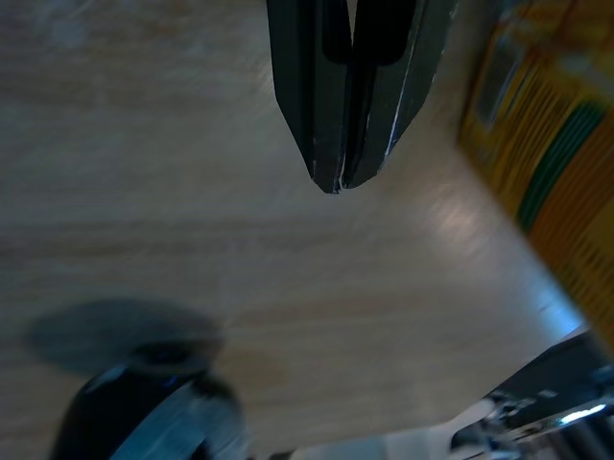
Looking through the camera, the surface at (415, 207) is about 246 mm away.
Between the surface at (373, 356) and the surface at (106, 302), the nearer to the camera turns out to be the surface at (106, 302).
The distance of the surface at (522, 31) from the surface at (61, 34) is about 178 mm.
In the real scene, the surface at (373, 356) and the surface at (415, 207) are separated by 221 mm, point to point.
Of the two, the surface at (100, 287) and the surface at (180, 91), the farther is the surface at (100, 287).
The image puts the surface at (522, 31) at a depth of 153 mm.
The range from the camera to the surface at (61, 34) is 139 mm.
